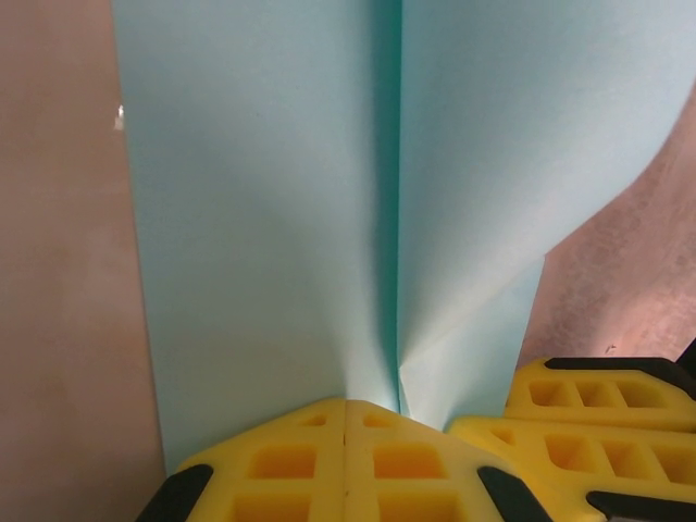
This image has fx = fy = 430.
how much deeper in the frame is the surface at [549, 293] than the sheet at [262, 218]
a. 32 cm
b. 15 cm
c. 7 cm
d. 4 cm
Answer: c
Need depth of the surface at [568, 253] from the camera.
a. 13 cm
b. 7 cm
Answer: a
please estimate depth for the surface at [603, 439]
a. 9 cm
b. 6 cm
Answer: a
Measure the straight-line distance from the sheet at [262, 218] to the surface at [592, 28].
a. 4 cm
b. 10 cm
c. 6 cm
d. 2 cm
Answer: c
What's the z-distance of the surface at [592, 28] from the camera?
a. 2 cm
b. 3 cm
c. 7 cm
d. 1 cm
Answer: c
